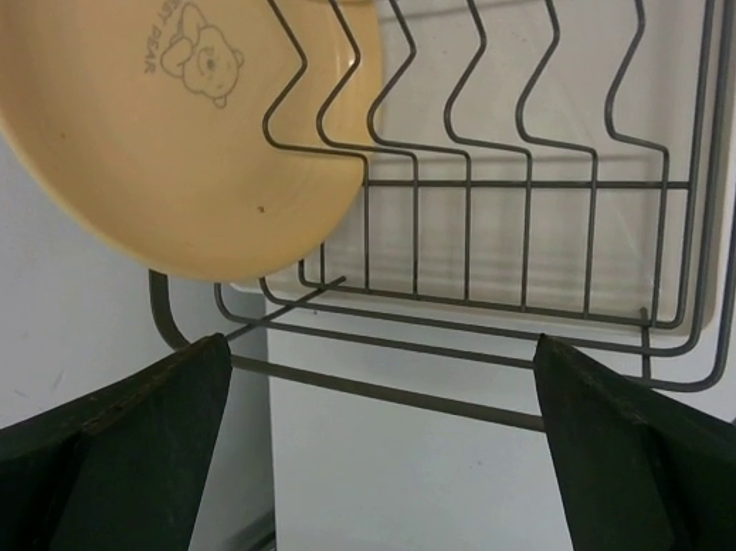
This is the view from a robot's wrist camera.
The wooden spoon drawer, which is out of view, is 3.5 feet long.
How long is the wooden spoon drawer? 3.5 feet
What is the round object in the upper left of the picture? A plate with a bear drawing
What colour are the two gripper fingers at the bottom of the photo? The gripper fingers are black.
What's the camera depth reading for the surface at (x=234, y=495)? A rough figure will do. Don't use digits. fifty-two centimetres
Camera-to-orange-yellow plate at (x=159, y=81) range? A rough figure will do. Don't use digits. twenty-three centimetres
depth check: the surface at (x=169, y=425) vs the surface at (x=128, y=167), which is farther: the surface at (x=128, y=167)
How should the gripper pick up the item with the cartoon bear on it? Pinch it gently by the rim
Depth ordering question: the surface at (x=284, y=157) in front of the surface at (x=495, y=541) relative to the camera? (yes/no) yes
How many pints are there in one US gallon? There are 8 pints in one US gallon.
